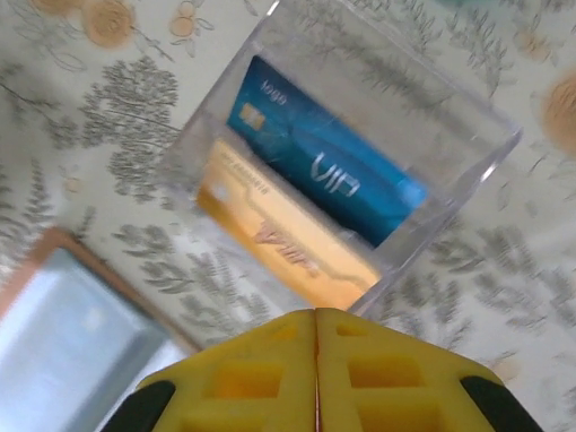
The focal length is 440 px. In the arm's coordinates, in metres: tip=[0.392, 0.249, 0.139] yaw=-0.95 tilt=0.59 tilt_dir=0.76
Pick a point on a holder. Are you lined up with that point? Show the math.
Holder: pixel (60, 345)
Going straight down, the gripper lands at: (334, 281)
Offset right in the picture ≈ -0.136 m
Offset up in the picture ≈ -0.033 m
Picture right, in the arm's axes = (cos(yaw), sin(yaw)) = (cos(-0.95), sin(-0.95)) = (0.582, -0.813)
Picture up, in the arm's axes = (-sin(yaw), cos(yaw)) = (0.813, 0.582)
Move = offset right × picture right + offset up × picture up = -0.136 × (0.582, -0.813) + (-0.033) × (0.813, 0.582) = (-0.106, 0.091) m
Target = tip + move = (0.392, 0.249) + (-0.106, 0.091) = (0.286, 0.340) m
Distance to move = √((-0.106)² + 0.091²) = 0.140 m
Lined up (within 0.02 m)? 0.140 ≥ 0.02, so no
